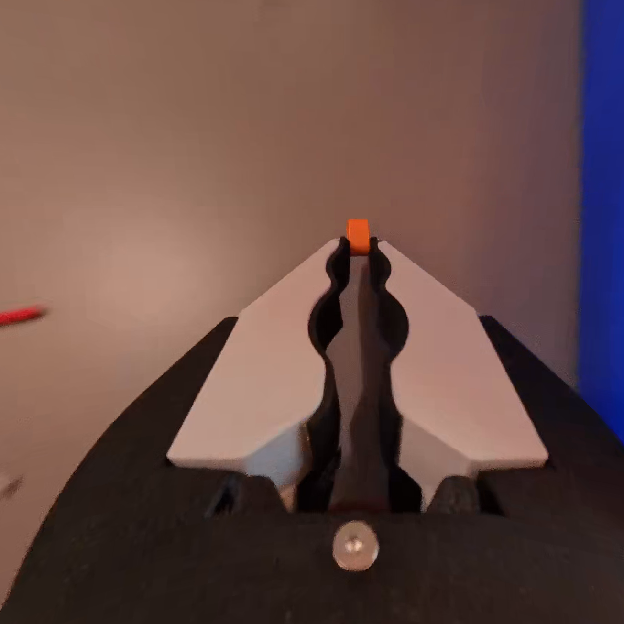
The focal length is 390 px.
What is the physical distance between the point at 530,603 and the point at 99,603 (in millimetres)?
50

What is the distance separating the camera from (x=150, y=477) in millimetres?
67

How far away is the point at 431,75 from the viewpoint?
176 millimetres

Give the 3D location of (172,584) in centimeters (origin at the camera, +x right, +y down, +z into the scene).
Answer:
(-1.6, 3.2, 5.2)

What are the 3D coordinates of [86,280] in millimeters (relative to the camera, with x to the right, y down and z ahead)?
(-96, -16, 182)

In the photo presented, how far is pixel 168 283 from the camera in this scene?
0.176m

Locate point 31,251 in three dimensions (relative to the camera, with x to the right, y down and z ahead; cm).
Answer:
(-12.3, -2.9, 18.9)

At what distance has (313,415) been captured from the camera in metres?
0.073

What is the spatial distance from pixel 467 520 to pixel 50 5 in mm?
309

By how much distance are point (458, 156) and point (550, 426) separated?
0.455ft

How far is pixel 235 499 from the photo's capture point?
0.214ft

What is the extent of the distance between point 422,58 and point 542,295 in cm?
13.2

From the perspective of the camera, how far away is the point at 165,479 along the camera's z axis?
0.218ft

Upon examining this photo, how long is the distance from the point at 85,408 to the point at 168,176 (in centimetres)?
10.5

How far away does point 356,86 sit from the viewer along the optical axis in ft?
0.595

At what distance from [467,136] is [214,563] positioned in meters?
0.183

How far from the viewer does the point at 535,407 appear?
0.227ft

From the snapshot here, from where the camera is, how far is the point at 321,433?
0.073m
